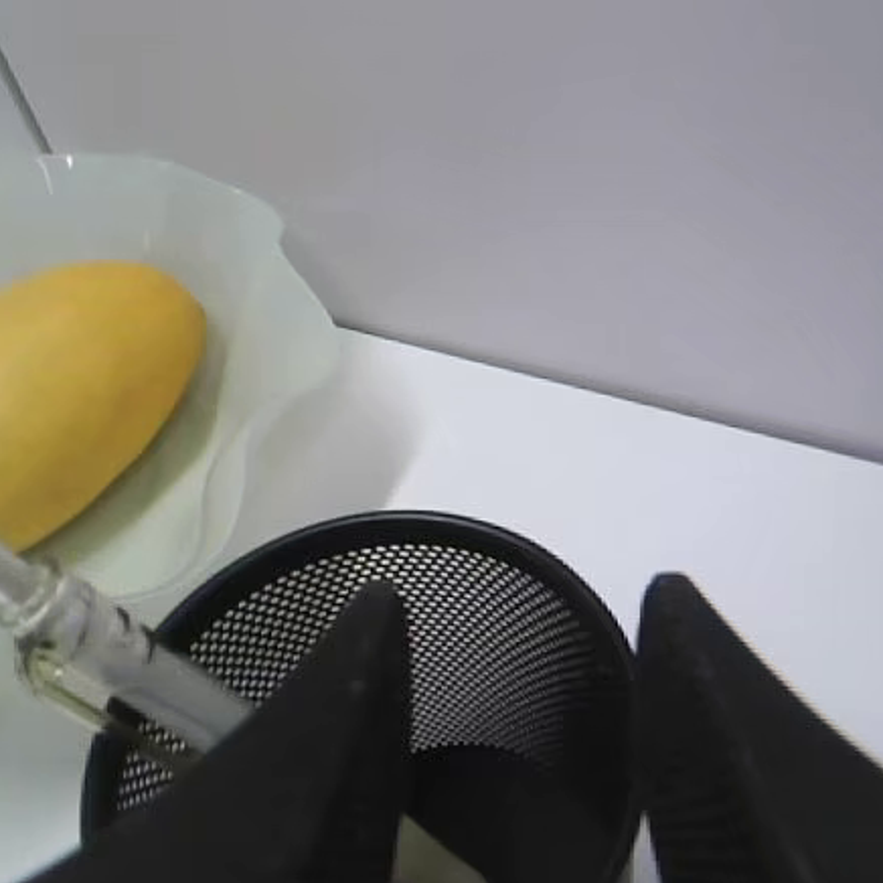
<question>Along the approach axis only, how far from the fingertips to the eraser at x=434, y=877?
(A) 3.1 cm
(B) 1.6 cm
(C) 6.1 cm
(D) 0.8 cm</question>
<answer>(A) 3.1 cm</answer>
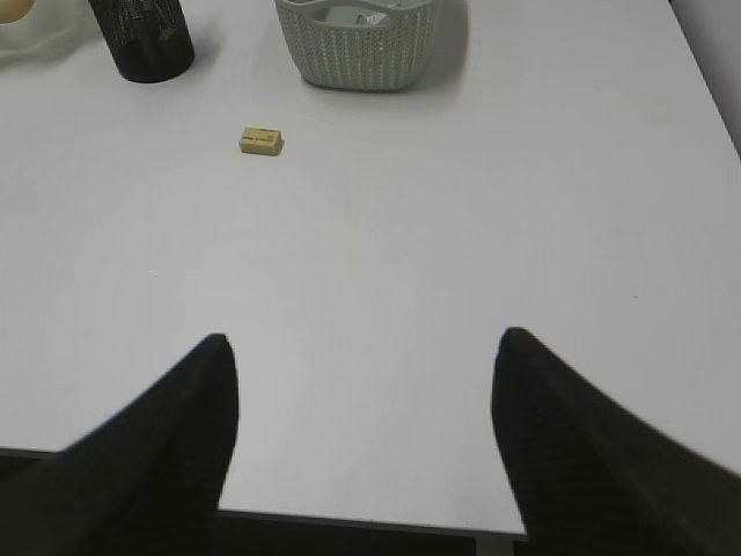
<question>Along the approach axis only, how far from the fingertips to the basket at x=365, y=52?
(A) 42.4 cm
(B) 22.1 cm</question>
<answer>(A) 42.4 cm</answer>
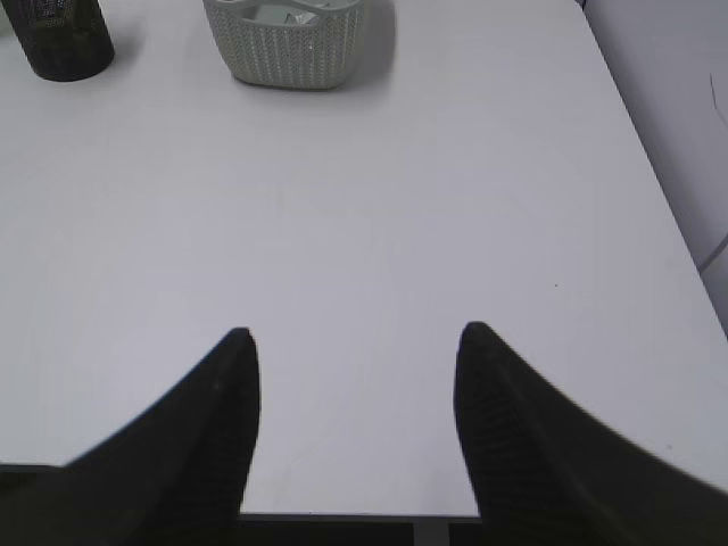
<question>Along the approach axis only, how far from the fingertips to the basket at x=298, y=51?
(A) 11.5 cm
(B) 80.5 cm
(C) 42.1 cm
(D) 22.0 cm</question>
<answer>(C) 42.1 cm</answer>
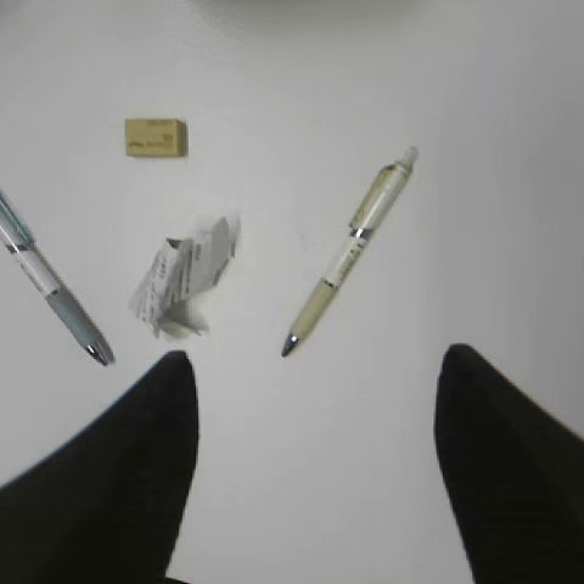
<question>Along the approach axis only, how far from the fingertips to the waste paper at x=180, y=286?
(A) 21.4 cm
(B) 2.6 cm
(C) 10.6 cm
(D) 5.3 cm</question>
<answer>(A) 21.4 cm</answer>
